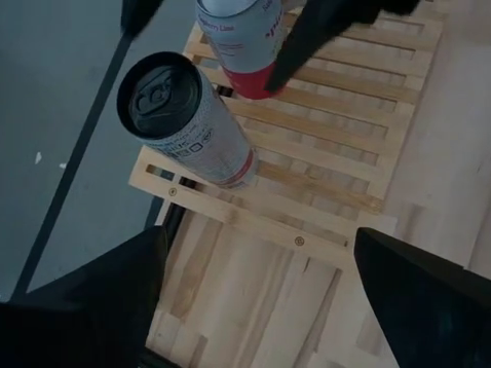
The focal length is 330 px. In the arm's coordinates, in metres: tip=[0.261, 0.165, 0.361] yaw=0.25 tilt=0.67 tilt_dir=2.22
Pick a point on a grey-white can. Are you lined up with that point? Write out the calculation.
Grey-white can: pixel (185, 118)
Spot straight below the gripper: (327, 271)
Gap right in the picture: about -0.056 m
Gap up in the picture: about 0.076 m
Picture right, in the arm's axes = (cos(yaw), sin(yaw)) = (cos(0.25), sin(0.25)) = (0.969, 0.247)
Picture up, in the arm's axes = (-sin(yaw), cos(yaw)) = (-0.247, 0.969)
Move = gap right * picture right + gap up * picture up = -0.056 * (0.969, 0.247) + 0.076 * (-0.247, 0.969) = (-0.073, 0.060) m
Goal = tip + move = (0.261, 0.165) + (-0.073, 0.060) = (0.188, 0.225) m
Distance to move = sqrt((-0.073)^2 + 0.060^2) = 0.094 m
Lined up (within 0.02 m)? 0.094 >= 0.02, so no
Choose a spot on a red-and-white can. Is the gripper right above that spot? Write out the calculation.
Red-and-white can: pixel (242, 46)
Spot straight below the gripper: (327, 271)
Gap right in the picture: about -0.038 m
Gap up in the picture: about 0.160 m
Picture right, in the arm's axes = (cos(yaw), sin(yaw)) = (cos(0.25), sin(0.25)) = (0.969, 0.247)
Picture up, in the arm's axes = (-sin(yaw), cos(yaw)) = (-0.247, 0.969)
Move = gap right * picture right + gap up * picture up = -0.038 * (0.969, 0.247) + 0.160 * (-0.247, 0.969) = (-0.076, 0.146) m
Goal = tip + move = (0.261, 0.165) + (-0.076, 0.146) = (0.185, 0.311) m
Distance to move = sqrt((-0.076)^2 + 0.146^2) = 0.165 m
Lined up (within 0.02 m)? 0.165 >= 0.02, so no
